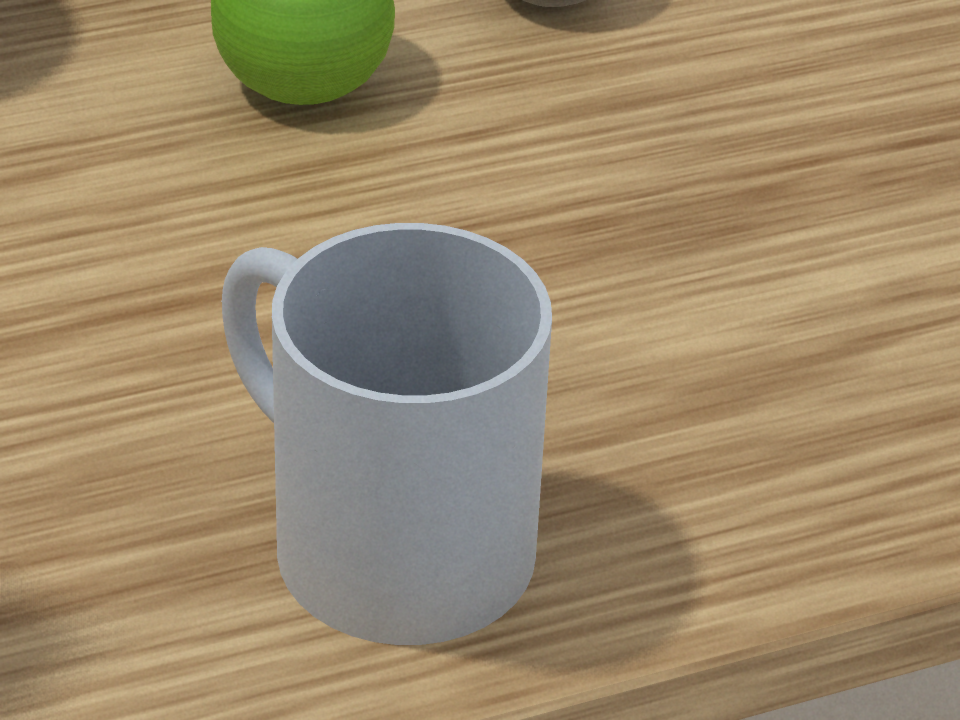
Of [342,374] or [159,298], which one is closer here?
[342,374]

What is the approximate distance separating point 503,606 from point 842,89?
291 mm

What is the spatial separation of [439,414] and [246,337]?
4.18 inches

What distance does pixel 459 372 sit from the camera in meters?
0.77

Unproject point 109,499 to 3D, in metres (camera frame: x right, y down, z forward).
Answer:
(-0.109, 0.041, 0.788)

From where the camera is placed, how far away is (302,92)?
3.007 feet

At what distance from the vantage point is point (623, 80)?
0.96 m

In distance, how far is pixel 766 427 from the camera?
821 millimetres

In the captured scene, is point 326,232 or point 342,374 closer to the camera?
point 342,374

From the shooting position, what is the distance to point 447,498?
2.337 ft

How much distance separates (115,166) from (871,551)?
0.975ft

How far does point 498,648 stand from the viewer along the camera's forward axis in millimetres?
748

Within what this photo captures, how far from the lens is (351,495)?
714 mm

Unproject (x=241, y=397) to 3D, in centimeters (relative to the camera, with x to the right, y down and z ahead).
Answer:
(-7.4, 1.2, 82.3)

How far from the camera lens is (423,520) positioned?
0.72m

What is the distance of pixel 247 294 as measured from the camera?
0.77m

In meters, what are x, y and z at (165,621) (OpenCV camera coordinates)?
(-0.089, 0.074, 0.752)

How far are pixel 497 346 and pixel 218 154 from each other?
0.647 ft

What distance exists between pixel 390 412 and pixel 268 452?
12.3cm

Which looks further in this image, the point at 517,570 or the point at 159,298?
the point at 159,298

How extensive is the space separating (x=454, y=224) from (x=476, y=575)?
187mm
